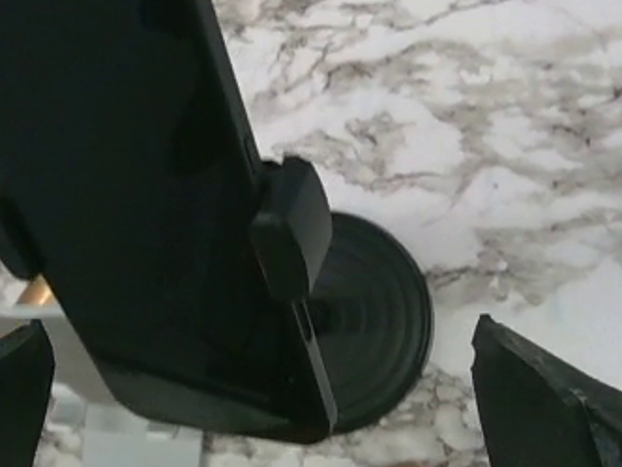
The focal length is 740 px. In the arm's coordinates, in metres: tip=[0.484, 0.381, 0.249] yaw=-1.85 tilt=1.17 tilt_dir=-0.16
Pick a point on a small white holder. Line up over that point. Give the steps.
Small white holder: at (137, 451)
Going straight down, the gripper lands at: (304, 365)
Offset right in the image ≈ -0.137 m
Offset up in the image ≈ -0.016 m
Image right, in the arm's axes = (cos(yaw), sin(yaw)) = (cos(-1.85), sin(-1.85)) = (-0.276, -0.961)
Image up, in the arm's axes = (-sin(yaw), cos(yaw)) = (0.961, -0.276)
Move = offset right · image right + offset up · image up = -0.137 · (-0.276, -0.961) + (-0.016) · (0.961, -0.276) = (0.022, 0.136) m
New position = tip + move = (0.484, 0.381) + (0.022, 0.136) = (0.506, 0.517) m
Length of the move = √(0.022² + 0.136²) = 0.138 m
Lined up before the move (within 0.02 m)? 0.138 ≥ 0.02, so no
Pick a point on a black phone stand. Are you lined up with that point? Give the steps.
Black phone stand: at (353, 282)
Going straight down, the gripper lands at: (304, 365)
Offset right in the image ≈ -0.020 m (as if seen from straight overhead; perspective puts the point's pixel right of the landing spot)
Offset up in the image ≈ 0.061 m
Image right, in the arm's axes = (cos(yaw), sin(yaw)) = (cos(-1.85), sin(-1.85)) = (-0.276, -0.961)
Image up, in the arm's axes = (-sin(yaw), cos(yaw)) = (0.961, -0.276)
Move = offset right · image right + offset up · image up = -0.020 · (-0.276, -0.961) + 0.061 · (0.961, -0.276) = (0.064, 0.002) m
New position = tip + move = (0.484, 0.381) + (0.064, 0.002) = (0.548, 0.383) m
Length of the move = √(0.064² + 0.002²) = 0.064 m
Lined up (within 0.02 m)? 0.064 ≥ 0.02, so no
